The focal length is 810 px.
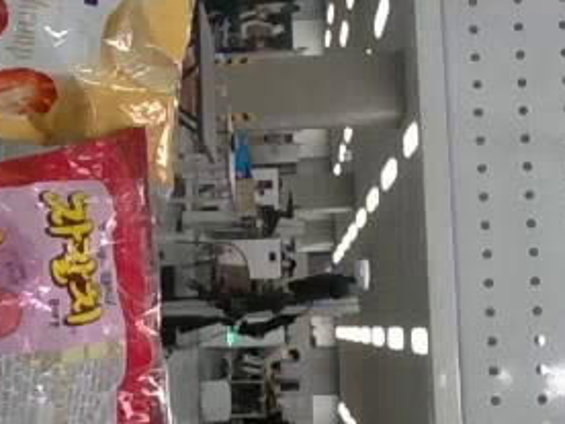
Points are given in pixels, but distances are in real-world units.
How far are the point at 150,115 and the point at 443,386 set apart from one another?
8.66 inches

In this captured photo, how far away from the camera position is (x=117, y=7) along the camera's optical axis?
44.0 centimetres

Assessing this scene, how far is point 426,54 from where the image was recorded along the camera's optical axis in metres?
0.48

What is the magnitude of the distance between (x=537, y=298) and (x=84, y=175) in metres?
0.25

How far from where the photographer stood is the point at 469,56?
47.6 cm

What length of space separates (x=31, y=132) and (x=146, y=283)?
0.11 meters

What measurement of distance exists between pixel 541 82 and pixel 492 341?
147 mm

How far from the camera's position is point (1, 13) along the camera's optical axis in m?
0.41

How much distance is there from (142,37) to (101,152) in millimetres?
68

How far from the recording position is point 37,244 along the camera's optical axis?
1.254 ft

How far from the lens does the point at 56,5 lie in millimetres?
423

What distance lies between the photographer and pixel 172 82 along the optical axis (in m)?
0.46

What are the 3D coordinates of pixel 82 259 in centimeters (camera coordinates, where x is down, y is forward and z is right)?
(2.4, 39.7, -10.0)

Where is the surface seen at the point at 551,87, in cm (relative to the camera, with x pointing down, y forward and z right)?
(-6.9, 47.0, 14.8)

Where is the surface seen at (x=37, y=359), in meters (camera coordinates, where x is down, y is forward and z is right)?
(0.072, 0.380, -0.119)

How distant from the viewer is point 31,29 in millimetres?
415

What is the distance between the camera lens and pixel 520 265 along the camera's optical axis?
0.45m
